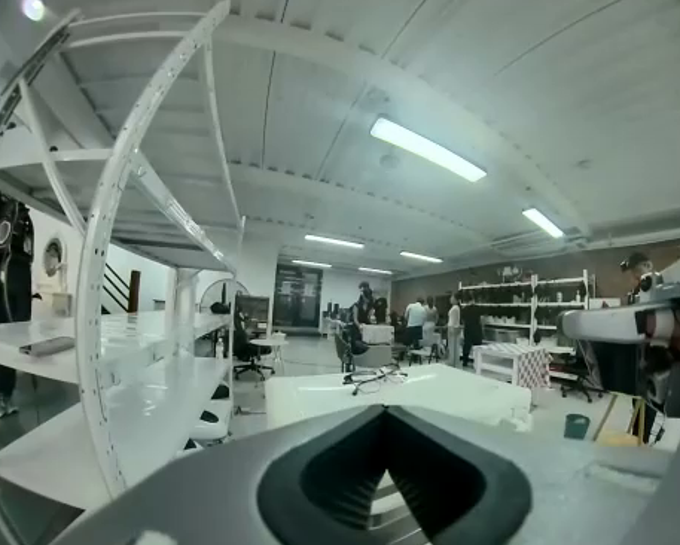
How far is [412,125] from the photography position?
1.87 m

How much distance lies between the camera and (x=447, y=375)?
16.40 inches

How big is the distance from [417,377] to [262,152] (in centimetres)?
296.7

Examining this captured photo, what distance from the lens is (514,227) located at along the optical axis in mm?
3392

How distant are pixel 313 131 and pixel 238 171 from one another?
1.28 m

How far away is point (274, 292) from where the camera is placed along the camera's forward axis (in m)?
5.30

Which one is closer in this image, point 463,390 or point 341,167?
point 463,390

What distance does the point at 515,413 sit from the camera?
10.08 inches

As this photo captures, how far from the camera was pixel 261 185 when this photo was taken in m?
3.05

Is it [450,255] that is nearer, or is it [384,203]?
[384,203]

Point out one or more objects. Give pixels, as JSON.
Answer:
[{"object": "glasses", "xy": [377, 378]}]

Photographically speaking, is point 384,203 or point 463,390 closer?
point 463,390

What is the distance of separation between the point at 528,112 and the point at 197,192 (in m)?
2.65

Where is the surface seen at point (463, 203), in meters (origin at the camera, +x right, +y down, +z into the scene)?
(1.876, -1.120, 3.086)

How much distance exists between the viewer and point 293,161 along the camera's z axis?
275.5cm

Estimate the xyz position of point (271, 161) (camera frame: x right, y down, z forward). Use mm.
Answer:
(-907, -1428, 2780)

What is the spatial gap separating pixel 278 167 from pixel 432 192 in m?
2.15

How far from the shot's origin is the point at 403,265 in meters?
5.16
